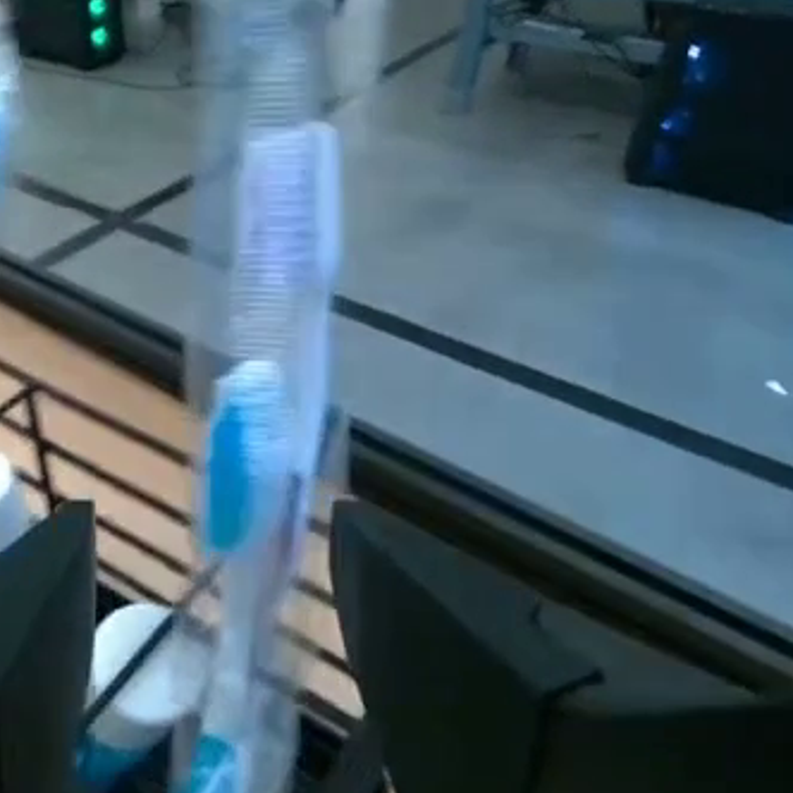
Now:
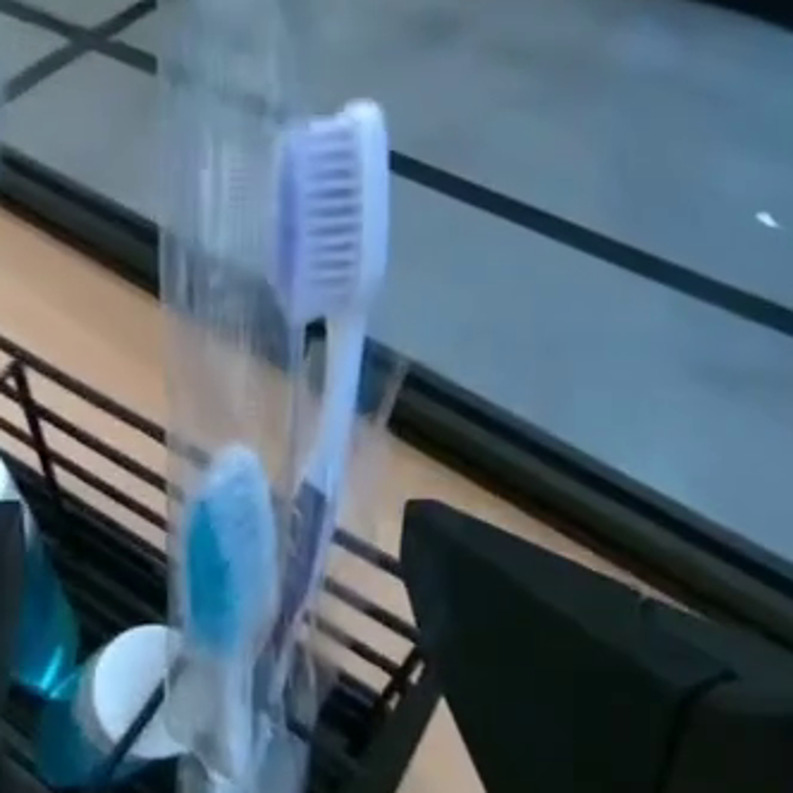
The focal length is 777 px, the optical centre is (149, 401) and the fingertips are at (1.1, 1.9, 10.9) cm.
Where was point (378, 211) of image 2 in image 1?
[331, 210]
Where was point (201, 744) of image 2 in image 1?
[203, 693]
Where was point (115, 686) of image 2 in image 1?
[109, 653]
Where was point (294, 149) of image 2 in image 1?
[258, 152]
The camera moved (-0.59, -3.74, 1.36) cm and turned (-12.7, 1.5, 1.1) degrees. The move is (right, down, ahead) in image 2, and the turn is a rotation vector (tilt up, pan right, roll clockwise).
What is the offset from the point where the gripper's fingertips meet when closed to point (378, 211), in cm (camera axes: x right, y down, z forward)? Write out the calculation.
Match in image 1: (331, 210)
Lens distortion: small
With the camera's turn undone = (331, 210) rotated by (12.7, -1.5, -1.1) degrees = (318, 12)
Disparity in y = 12 - 211 = -199 px
Pixels from centre = 12 - 401 = -389 px
Depth = (focal length × move down - pixels from centre × move ahead) / disparity = (777 × (-3.74) - (-389) × 1.36) / (-199) = (-2905.98 - (-529.04)) / (-199) = -2376.94 / (-199) = 11.9 cm
Right of the camera = (x - centre x) × depth / focal length = (378 - 149) × 11.9 / 777 = 3.5 cm
Down from the camera = (y - centre y) × depth / focal length = (211 - 401) × 11.9 / 777 = -2.9 cm
From the fingertips = (right, down, depth) - fingertips = (3.5, -2.9, 11.9) - (1.1, 1.9, 10.9) = (2.4, -4.8, 1.0) cm
Is that point where the fingertips would close? no
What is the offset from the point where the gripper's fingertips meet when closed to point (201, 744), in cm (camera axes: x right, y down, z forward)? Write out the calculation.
Match in image 1: (203, 693)
Lens distortion: small
With the camera's turn undone = (203, 693) rotated by (12.7, -1.5, -1.1) degrees = (184, 508)
Disparity in y = 508 - 744 = -236 px
Pixels from centre = 508 - 401 = 107 px
Depth = (focal length × move down - pixels from centre × move ahead) / disparity = (777 × (-3.74) - 107 × 1.36) / (-236) = (-2905.98 - 145.52) / (-236) = -3051.5 / (-236) = 12.9 cm
Right of the camera = (x - centre x) × depth / focal length = (201 - 149) × 12.9 / 777 = 0.9 cm
Down from the camera = (y - centre y) × depth / focal length = (744 - 401) × 12.9 / 777 = 5.7 cm
From the fingertips = (right, down, depth) - fingertips = (0.9, 5.7, 12.9) - (1.1, 1.9, 10.9) = (-0.2, 3.8, 2.0) cm
Is that point where the fingertips would close? no
